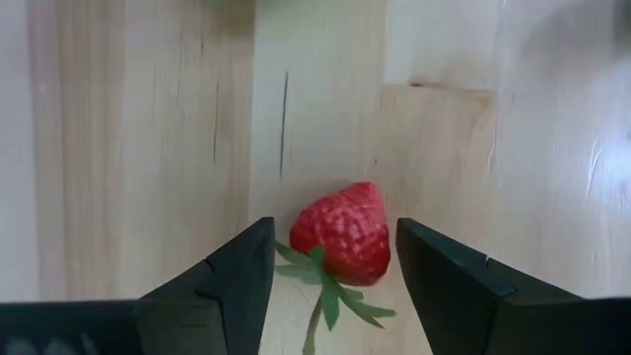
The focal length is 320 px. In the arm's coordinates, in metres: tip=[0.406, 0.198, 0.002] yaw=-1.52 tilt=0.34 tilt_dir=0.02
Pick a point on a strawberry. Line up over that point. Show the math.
Strawberry: at (343, 234)
Where the gripper would land: (345, 232)
Offset right in the picture ≈ -0.002 m
Offset up in the picture ≈ 0.001 m
Picture right, in the arm's axes = (cos(yaw), sin(yaw)) = (cos(-1.52), sin(-1.52)) = (0.051, -0.999)
Picture up, in the arm's axes = (-sin(yaw), cos(yaw)) = (0.999, 0.051)
Move = offset right * picture right + offset up * picture up = -0.002 * (0.051, -0.999) + 0.001 * (0.999, 0.051) = (0.001, 0.002) m
New position = tip + move = (0.406, 0.198) + (0.001, 0.002) = (0.407, 0.200) m
Length of the move = sqrt(0.001^2 + 0.002^2) = 0.002 m
Lined up before the move (within 0.02 m)? 0.002 < 0.02, so yes
